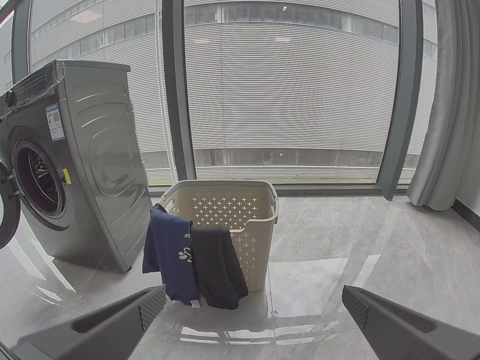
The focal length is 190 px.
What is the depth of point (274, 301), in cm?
63.1
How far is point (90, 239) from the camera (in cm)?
59.8
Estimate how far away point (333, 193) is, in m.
1.34
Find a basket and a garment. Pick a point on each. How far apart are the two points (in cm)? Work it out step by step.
Basket: pixel (245, 207), depth ≈ 75.8 cm
Garment: pixel (223, 287), depth ≈ 53.4 cm
Offset across the image ≈ 23.4 cm
Depth offset = 75.8 - 53.4 = 22.4 cm
Total distance = sqrt(offset across the image^2 + depth offset^2) = sqrt(23.4^2 + 22.4^2) = 32.4 cm
